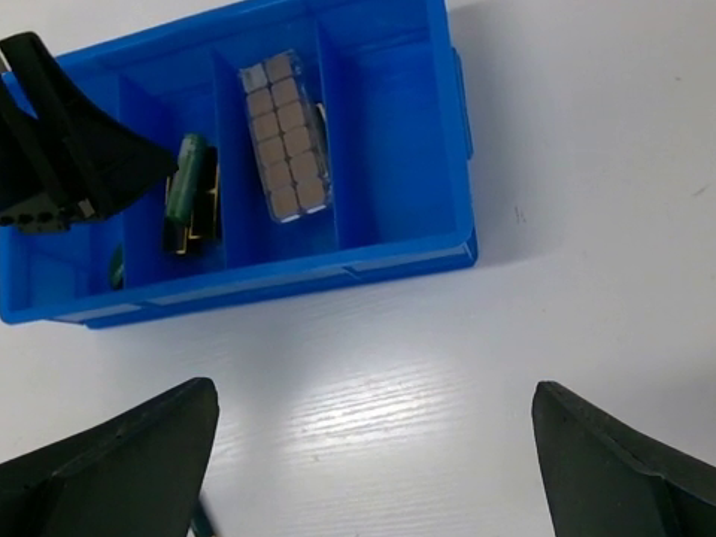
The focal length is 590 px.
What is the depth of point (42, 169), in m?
0.301
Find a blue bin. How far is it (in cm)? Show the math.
Location: (367, 27)
Edges: (200, 15), (248, 302)
Size in the image = √((248 − 200)² + (302 − 15)²) = 291 px
Real size ≈ 20.5 cm
Distance from the camera = focal length × real size / size in the image = 590 × 20.5 / 291 = 41.6 cm
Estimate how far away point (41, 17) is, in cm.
55.1
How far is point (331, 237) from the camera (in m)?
0.449
